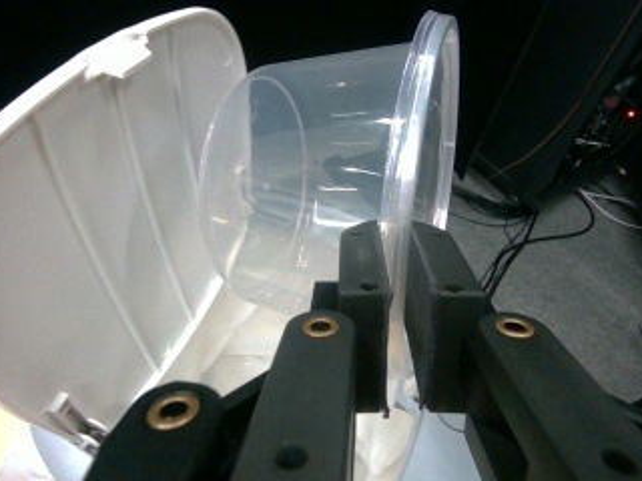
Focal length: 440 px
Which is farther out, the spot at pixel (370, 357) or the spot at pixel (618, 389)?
spot at pixel (618, 389)

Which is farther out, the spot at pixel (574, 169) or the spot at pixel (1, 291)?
spot at pixel (574, 169)

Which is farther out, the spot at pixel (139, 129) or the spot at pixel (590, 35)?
spot at pixel (590, 35)

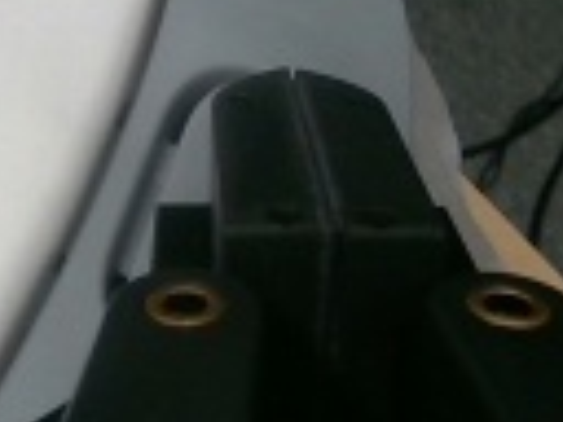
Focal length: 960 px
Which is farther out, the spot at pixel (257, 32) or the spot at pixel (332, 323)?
spot at pixel (257, 32)

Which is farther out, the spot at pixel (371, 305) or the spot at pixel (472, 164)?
spot at pixel (472, 164)

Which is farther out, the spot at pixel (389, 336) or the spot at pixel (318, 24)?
spot at pixel (318, 24)

